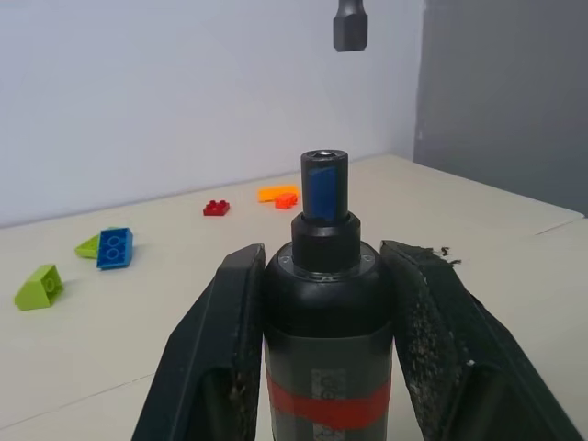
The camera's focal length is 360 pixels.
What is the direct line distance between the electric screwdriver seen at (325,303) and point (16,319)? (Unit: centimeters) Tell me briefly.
Approximately 36.6 cm.
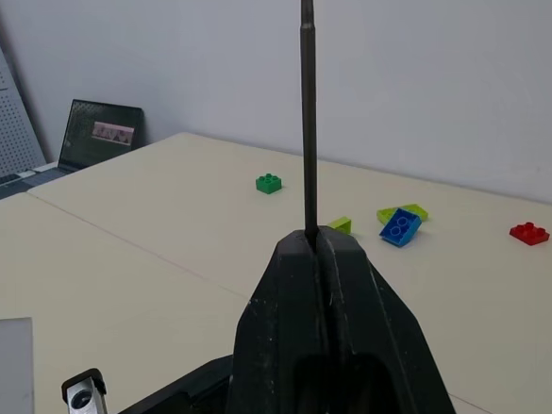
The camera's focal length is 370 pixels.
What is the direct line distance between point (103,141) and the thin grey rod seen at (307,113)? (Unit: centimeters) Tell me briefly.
Approximately 118.6 cm.
